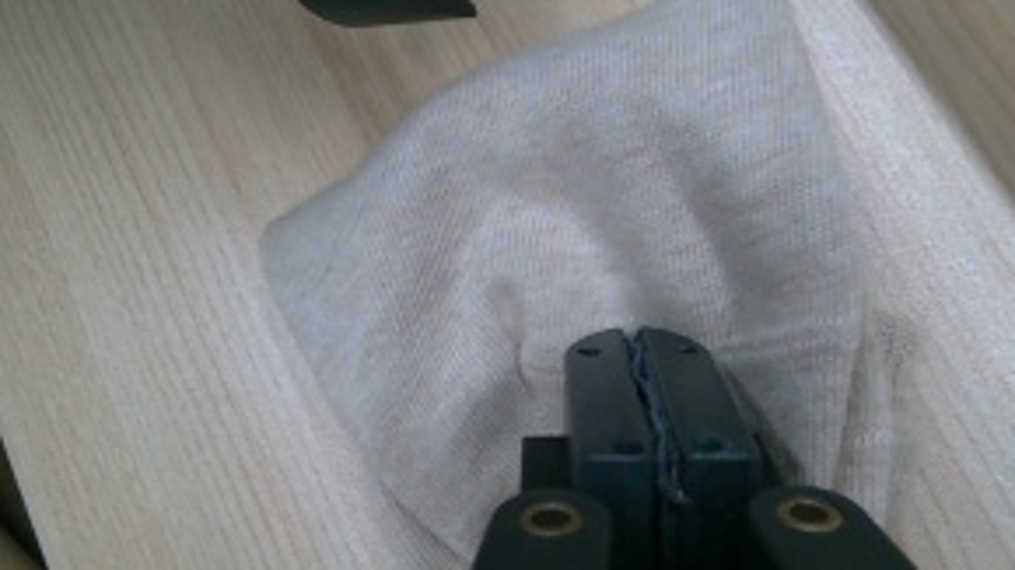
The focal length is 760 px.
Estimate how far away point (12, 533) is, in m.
0.157
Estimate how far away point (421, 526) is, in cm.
11.7
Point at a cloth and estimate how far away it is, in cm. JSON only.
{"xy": [607, 190], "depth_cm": 9.9}
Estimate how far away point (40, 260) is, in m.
0.140
